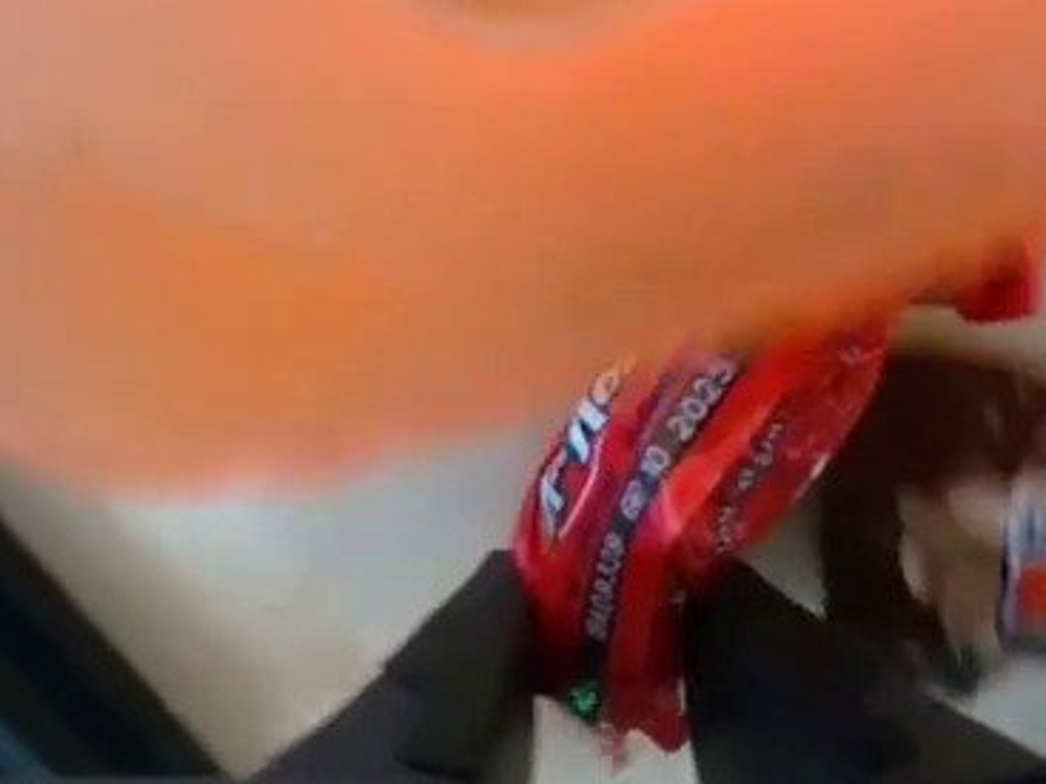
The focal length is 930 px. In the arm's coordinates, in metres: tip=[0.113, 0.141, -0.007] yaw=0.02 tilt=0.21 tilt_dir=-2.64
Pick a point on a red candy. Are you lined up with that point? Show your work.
Red candy: pixel (671, 500)
Going straight down, the gripper lands at: (613, 599)
Error right in the image ≈ 0.006 m
Error up in the image ≈ 0.025 m
Image right, in the arm's axes = (cos(yaw), sin(yaw)) = (cos(0.02), sin(0.02)) = (1.000, 0.020)
Image up, in the arm's axes = (-sin(yaw), cos(yaw)) = (-0.020, 1.000)
Move = error right × image right + error up × image up = 0.006 × (1.000, 0.020) + 0.025 × (-0.020, 1.000) = (0.005, 0.025) m
New position = tip + move = (0.113, 0.141) + (0.005, 0.025) = (0.118, 0.166) m
Length of the move = √(0.005² + 0.025²) = 0.025 m
Lined up (within 0.02 m)? 0.025 ≥ 0.02, so no
